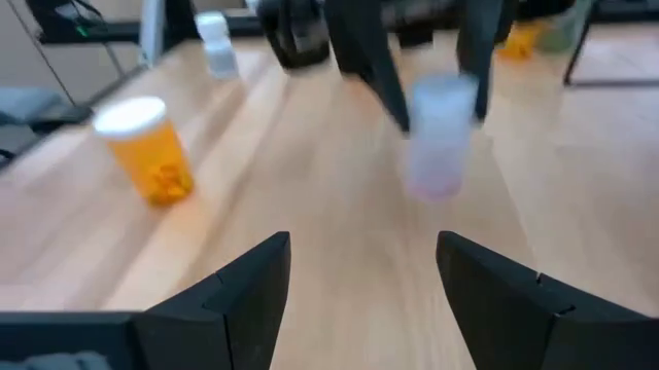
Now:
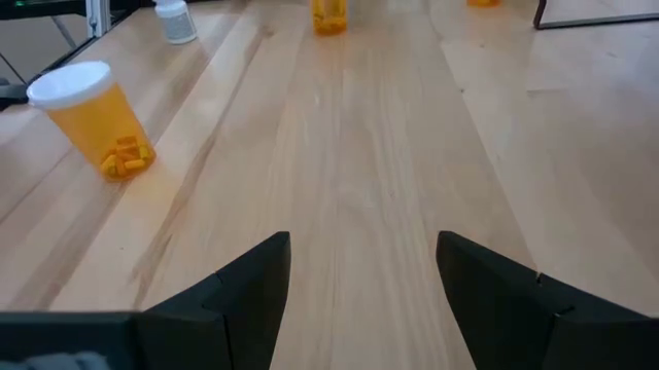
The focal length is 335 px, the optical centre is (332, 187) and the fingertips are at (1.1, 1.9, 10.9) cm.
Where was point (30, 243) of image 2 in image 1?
[76, 259]
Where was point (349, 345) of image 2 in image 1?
out of view
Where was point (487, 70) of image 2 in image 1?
[516, 124]
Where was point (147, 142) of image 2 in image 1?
[188, 172]
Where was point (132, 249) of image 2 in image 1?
[169, 273]
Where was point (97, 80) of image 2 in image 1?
[153, 116]
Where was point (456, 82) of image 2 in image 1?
[486, 134]
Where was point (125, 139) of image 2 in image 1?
[167, 167]
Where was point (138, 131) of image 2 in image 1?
[181, 162]
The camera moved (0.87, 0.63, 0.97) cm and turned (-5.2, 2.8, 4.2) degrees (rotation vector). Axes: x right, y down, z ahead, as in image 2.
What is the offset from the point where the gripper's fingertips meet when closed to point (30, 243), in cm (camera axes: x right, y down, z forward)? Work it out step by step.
Same point in image 1: (76, 259)
Lens distortion: small
Corrected for the turn = (76, 259) rotated by (5.2, -2.8, -4.2) degrees = (59, 249)
Shift in x = 59 - 30 = 29 px
Pixels from centre = 59 - 332 = -273 px
Depth = (focal length × move right - pixels from centre × move ahead) / shift = (335 × 0.87 - (-273) × 0.97) / 29 = (291.45 - (-264.81)) / 29 = 556.26 / 29 = 19.2 cm
Right of the camera ≈ -17.5 cm
Down from the camera ≈ 3.2 cm
Offset = (right, down, depth) - fingertips = (-17.5, 3.2, 19.2) - (1.1, 1.9, 10.9) = (-18.6, 1.3, 8.3) cm
Between the fingers? no
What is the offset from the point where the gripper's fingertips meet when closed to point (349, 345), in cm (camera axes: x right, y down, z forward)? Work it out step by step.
Same point in image 1: out of view, so can't triangulate
Estimated depth ≈ 13.9 cm
Right of the camera = (x - centre x) × depth / focal length = (349 - 332) × 13.9 / 335 = 0.7 cm
Down from the camera = (y - centre y) × depth / focal length = (345 - 187) × 13.9 / 335 = 6.6 cm
Offset = (right, down, depth) - fingertips = (0.7, 6.6, 13.9) - (1.1, 1.9, 10.9) = (-0.4, 4.7, 3.0) cm
Between the fingers? no
